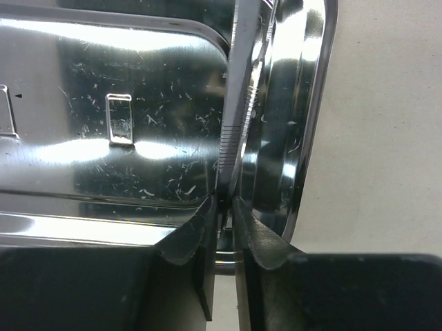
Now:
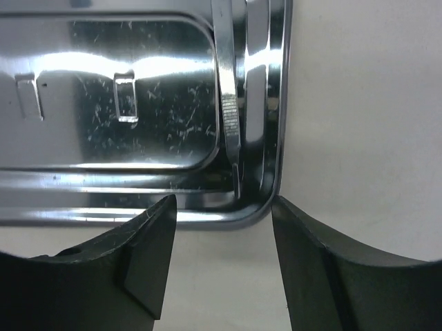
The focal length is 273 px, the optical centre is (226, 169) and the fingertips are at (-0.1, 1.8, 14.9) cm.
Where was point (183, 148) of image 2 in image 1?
[184, 182]
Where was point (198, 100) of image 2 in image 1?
[207, 131]
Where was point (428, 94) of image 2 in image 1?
out of view
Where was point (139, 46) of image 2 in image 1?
[139, 61]
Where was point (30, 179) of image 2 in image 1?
out of view
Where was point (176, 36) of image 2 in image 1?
[184, 52]
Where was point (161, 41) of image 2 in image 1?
[167, 58]
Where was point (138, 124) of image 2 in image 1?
[133, 150]
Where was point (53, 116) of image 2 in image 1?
[30, 133]
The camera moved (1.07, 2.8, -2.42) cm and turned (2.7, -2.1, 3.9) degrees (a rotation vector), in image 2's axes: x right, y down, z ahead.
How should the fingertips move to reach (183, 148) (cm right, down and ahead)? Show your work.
Same point in image 1: (184, 182)
Lens distortion: small
With the camera's turn undone = (184, 182) rotated by (-2.7, 2.1, -3.9) degrees = (195, 197)
Shift in y = 197 − 148 = 49 px
Pixels from centre = 197 − 169 = 28 px
Depth = (focal length × move down − pixels from centre × move ahead) ÷ shift = (273 × 2.8 − 28 × (-2.42)) ÷ 49 = (764.4 − (-67.76)) ÷ 49 = 832.16 ÷ 49 = 17.0 cm
Right of the camera = (x − centre x) × depth ÷ focal length = (183 − 226) × 17.0 ÷ 273 = -2.7 cm
Down from the camera = (y − centre y) × depth ÷ focal length = (148 − 169) × 17.0 ÷ 273 = -1.3 cm
Offset = (right, down, depth) − fingertips = (-2.7, -1.3, 17.0) − (-0.1, 1.8, 14.9) = (-2.6, -3.1, 2.1) cm
Between the fingers? no
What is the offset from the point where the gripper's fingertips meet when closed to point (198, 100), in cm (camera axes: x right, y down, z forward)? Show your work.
Same point in image 1: (207, 131)
Lens distortion: small
With the camera's turn undone = (207, 131) rotated by (-2.7, 2.1, -3.9) degrees = (215, 145)
Shift in y = 145 − 100 = 45 px
Pixels from centre = 145 − 169 = -24 px
Depth = (focal length × move down − pixels from centre × move ahead) ÷ shift = (273 × 2.8 − (-24) × (-2.42)) ÷ 45 = (764.4 − 58.08) ÷ 45 = 706.32 ÷ 45 = 15.7 cm
Right of the camera = (x − centre x) × depth ÷ focal length = (198 − 226) × 15.7 ÷ 273 = -1.6 cm
Down from the camera = (y − centre y) × depth ÷ focal length = (100 − 169) × 15.7 ÷ 273 = -4.0 cm
Offset = (right, down, depth) − fingertips = (-1.6, -4.0, 15.7) − (-0.1, 1.8, 14.9) = (-1.5, -5.8, 0.8) cm
Between the fingers? no
